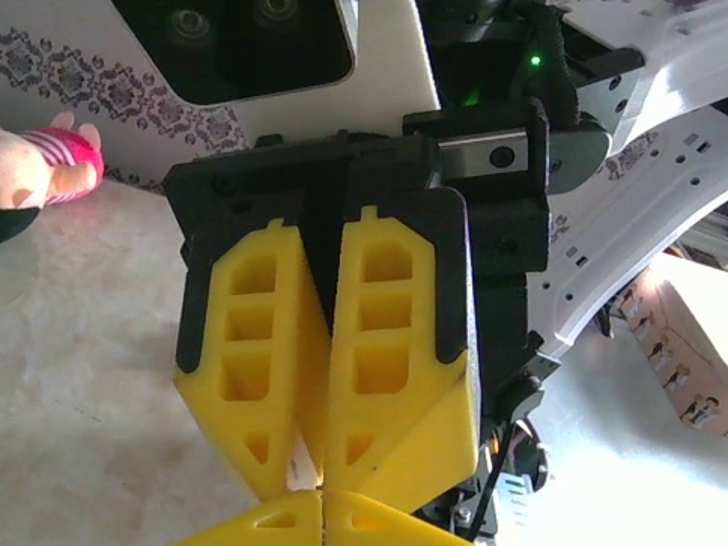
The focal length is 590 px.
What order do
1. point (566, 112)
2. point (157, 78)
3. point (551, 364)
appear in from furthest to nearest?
point (157, 78) > point (551, 364) > point (566, 112)

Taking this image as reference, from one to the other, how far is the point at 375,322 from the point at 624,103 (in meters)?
0.207

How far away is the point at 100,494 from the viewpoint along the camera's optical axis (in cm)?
38.9

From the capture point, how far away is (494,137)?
0.147 meters

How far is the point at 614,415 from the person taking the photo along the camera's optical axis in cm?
67.5

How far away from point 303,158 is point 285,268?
3.2 centimetres

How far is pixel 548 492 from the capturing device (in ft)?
1.801

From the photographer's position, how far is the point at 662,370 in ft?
2.486

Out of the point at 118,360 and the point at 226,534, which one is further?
the point at 118,360

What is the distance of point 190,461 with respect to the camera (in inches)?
17.13

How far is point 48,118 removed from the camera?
0.703 meters

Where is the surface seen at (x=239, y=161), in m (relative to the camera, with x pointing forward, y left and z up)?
(0.150, 0.031, 0.028)

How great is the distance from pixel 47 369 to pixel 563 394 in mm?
526

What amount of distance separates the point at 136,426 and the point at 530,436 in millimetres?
362

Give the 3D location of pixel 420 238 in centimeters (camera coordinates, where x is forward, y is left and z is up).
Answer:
(12.3, -1.1, 0.7)

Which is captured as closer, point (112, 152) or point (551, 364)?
point (551, 364)

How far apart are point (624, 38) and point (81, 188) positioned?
0.491 meters

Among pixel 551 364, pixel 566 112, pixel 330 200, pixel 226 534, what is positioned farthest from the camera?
pixel 551 364

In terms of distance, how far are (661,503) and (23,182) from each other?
2.207 ft

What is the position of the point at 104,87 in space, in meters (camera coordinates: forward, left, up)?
(0.682, 0.304, 0.217)

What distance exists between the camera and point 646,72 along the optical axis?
0.893 ft

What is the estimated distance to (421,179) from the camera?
13.1cm

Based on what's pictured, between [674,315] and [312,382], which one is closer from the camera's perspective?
[312,382]
